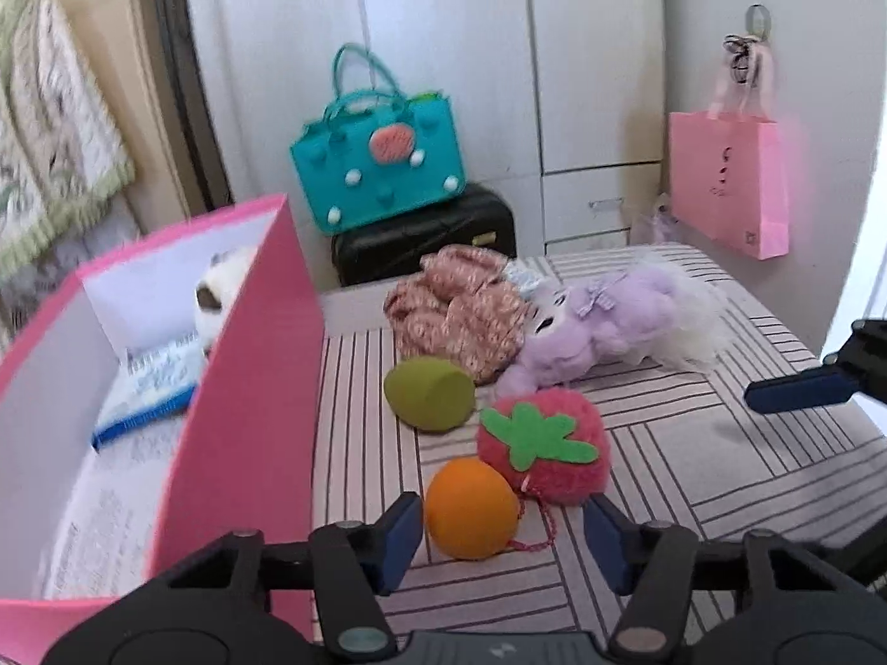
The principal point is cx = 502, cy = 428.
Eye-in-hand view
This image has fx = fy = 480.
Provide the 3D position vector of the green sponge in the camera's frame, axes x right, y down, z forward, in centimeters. (-3.6, 0.0, 24.4)
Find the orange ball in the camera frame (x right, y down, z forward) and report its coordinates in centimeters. (-1.1, 5.1, 19.2)
